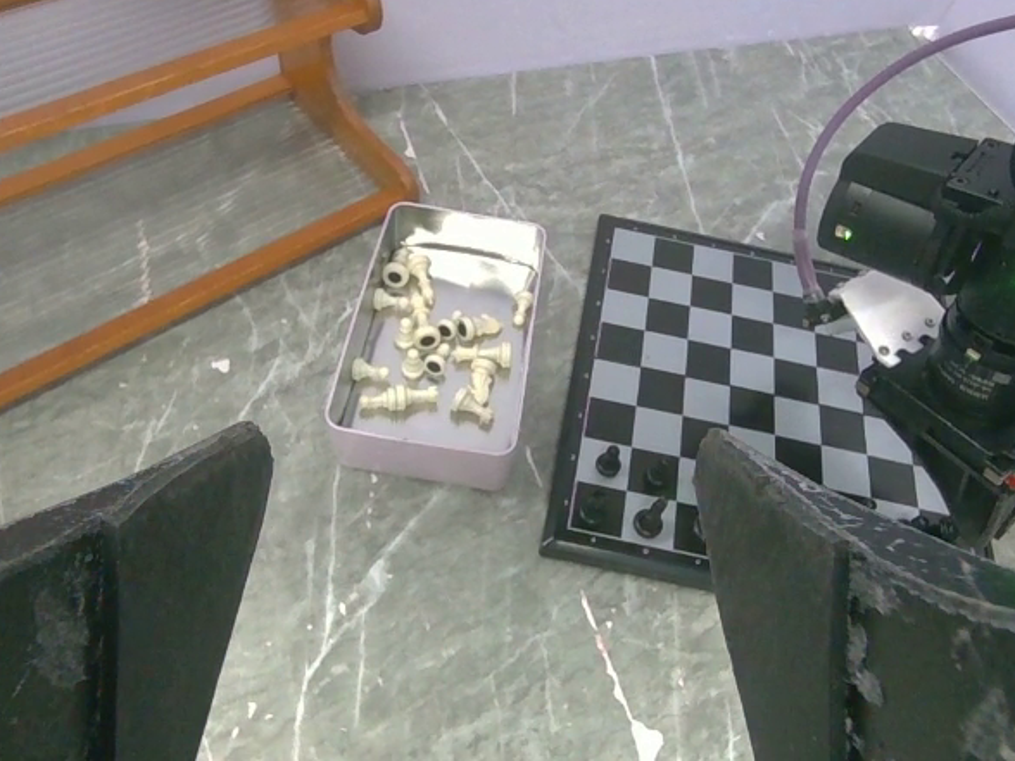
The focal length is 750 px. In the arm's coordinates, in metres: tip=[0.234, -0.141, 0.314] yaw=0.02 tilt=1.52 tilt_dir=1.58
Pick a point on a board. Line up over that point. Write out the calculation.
Board: pixel (698, 354)
Where the gripper would land: (436, 719)
Gap right in the picture: about 0.170 m
Gap up in the picture: about 0.237 m
Picture right, in the arm's axes = (cos(yaw), sin(yaw)) = (cos(0.02), sin(0.02)) = (1.000, 0.020)
Picture up, in the arm's axes = (-sin(yaw), cos(yaw)) = (-0.020, 1.000)
Move = gap right * picture right + gap up * picture up = 0.170 * (1.000, 0.020) + 0.237 * (-0.020, 1.000) = (0.165, 0.240) m
Goal = tip + move = (0.234, -0.141) + (0.165, 0.240) = (0.399, 0.099) m
Length of the move = sqrt(0.165^2 + 0.240^2) = 0.291 m
Lined up before the move (within 0.02 m)? 0.291 >= 0.02, so no
